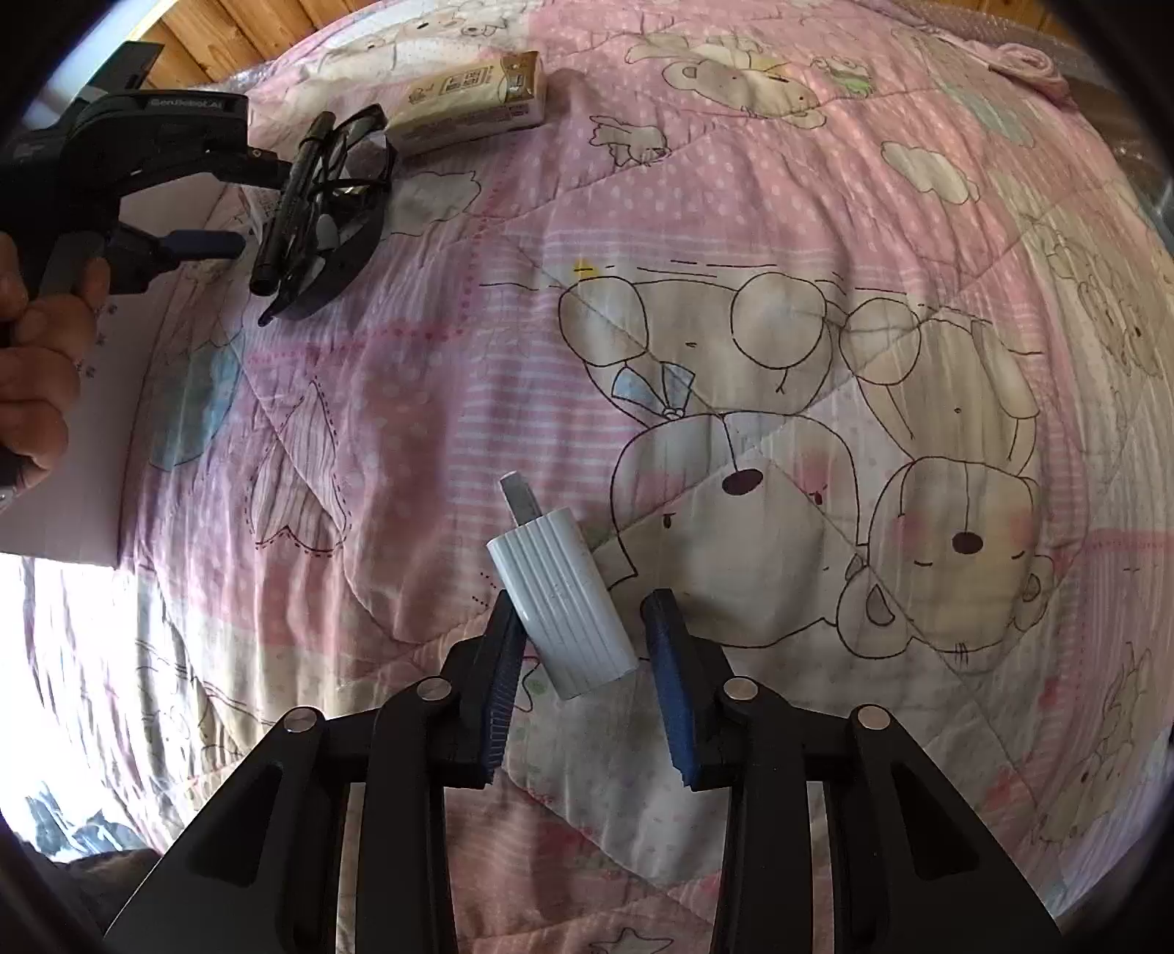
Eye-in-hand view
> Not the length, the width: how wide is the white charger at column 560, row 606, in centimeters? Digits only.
2.2
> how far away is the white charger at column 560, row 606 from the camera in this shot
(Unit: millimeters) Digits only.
107
